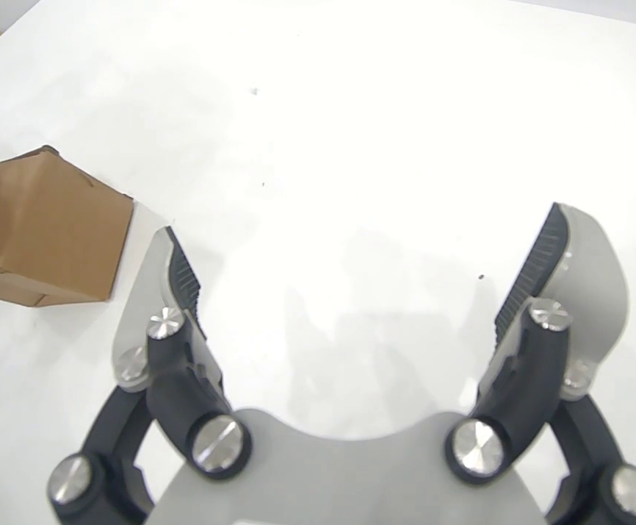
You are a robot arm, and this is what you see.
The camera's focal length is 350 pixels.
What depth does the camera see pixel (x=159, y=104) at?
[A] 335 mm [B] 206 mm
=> A
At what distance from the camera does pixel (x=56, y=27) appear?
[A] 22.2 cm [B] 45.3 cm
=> B
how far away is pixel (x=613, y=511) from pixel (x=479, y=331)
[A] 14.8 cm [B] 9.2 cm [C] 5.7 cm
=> A
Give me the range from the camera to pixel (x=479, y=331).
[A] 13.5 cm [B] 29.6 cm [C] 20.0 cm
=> C
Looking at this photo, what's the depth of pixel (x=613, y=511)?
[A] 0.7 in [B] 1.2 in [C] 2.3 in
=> C
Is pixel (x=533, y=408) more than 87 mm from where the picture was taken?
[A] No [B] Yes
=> A
